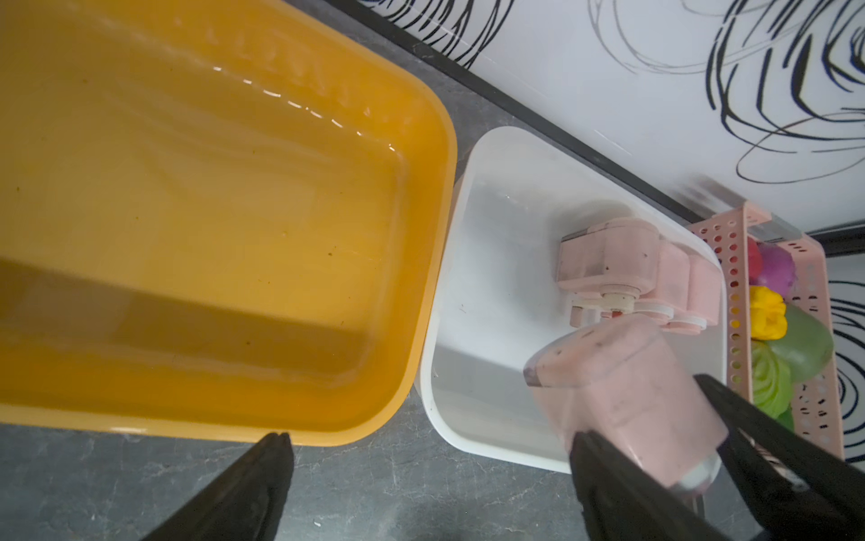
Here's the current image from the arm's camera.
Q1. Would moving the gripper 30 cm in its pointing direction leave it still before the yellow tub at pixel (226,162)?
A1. no

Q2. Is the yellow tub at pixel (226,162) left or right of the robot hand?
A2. left

